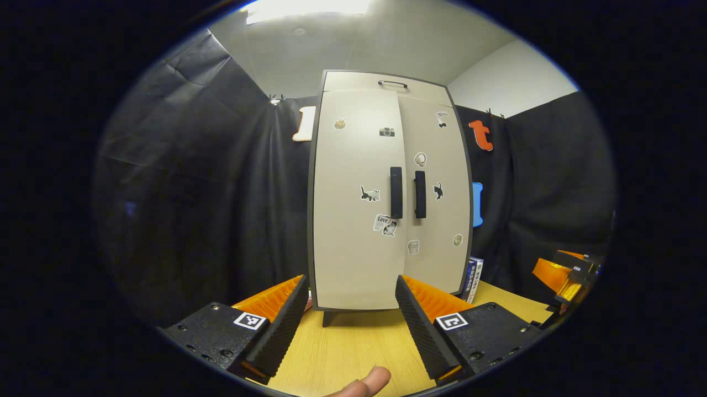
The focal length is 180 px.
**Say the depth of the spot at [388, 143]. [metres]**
0.485 m

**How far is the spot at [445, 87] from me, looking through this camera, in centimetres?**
58.0 cm

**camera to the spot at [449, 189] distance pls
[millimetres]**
511 mm

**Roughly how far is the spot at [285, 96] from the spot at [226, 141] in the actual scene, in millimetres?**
792 mm

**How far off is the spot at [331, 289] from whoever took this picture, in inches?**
17.4 in

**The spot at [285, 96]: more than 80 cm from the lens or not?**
yes

